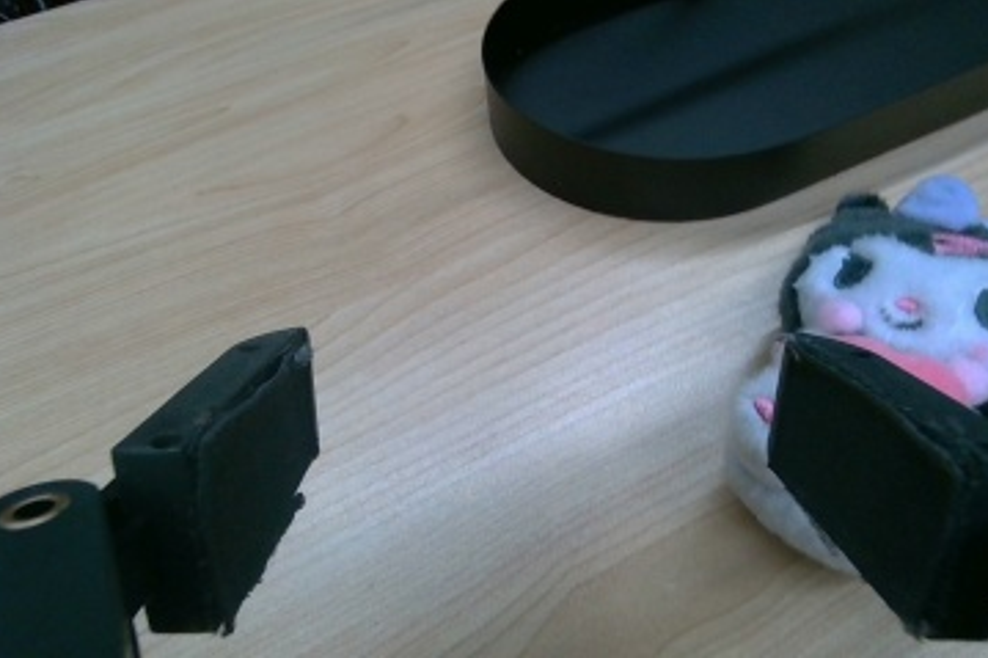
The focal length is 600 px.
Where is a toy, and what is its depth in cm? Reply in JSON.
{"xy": [923, 309], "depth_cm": 13.9}
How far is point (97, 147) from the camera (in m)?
0.298
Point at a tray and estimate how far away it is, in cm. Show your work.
Position in the image: (758, 108)
Opposite edges: (491, 108), (983, 108)
Size in pixels = 983 - 491 = 492 px
Actual size ≈ 19.6 cm
Distance = focal length × actual size / size in pixels = 600 × 19.6 / 492 = 23.9 cm
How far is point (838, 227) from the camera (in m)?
0.169
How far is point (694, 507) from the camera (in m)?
0.166
